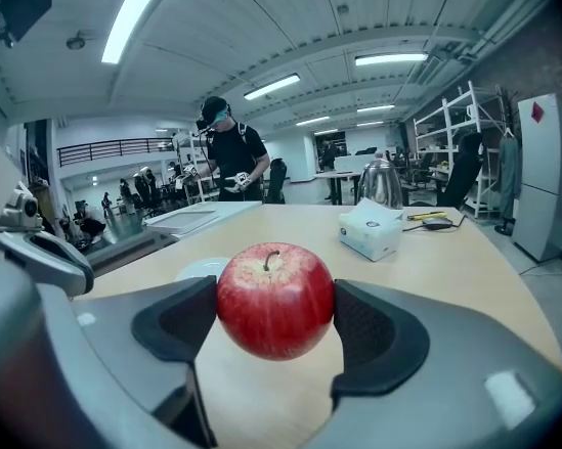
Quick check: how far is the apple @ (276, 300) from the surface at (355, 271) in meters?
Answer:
0.28 metres.
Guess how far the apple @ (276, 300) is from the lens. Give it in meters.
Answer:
0.07 metres.
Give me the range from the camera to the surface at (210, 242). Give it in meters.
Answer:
0.53 metres.
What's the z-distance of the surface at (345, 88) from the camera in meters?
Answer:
2.82 metres.
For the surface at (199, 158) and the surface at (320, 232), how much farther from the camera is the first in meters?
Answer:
2.31 metres.
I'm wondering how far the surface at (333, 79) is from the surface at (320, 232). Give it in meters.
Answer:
4.00 metres.
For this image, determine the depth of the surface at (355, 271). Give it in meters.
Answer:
0.30 metres.
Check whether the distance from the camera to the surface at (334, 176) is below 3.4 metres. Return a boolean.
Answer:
True
